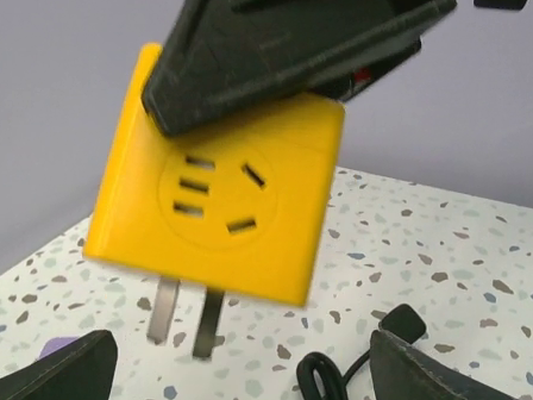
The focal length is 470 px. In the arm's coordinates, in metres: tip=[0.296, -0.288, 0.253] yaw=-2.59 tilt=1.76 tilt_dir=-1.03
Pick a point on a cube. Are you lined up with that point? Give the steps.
Cube: pixel (218, 195)
Where the gripper would land if lowered straight down: (241, 341)
Gap right in the image ≈ -0.001 m
Gap up in the image ≈ 0.003 m
Image right, in the arm's axes = (cos(yaw), sin(yaw)) = (cos(-2.59), sin(-2.59)) = (-0.852, -0.524)
Image up, in the arm's axes = (-sin(yaw), cos(yaw)) = (0.524, -0.852)
Move = gap right × image right + gap up × image up = -0.001 × (-0.852, -0.524) + 0.003 × (0.524, -0.852) = (0.002, -0.002) m
New position = tip + move = (0.296, -0.288) + (0.002, -0.002) = (0.298, -0.290) m
Distance to move = √(0.002² + (-0.002)²) = 0.003 m
Lined up (within 0.02 m)? 0.003 < 0.02, so yes
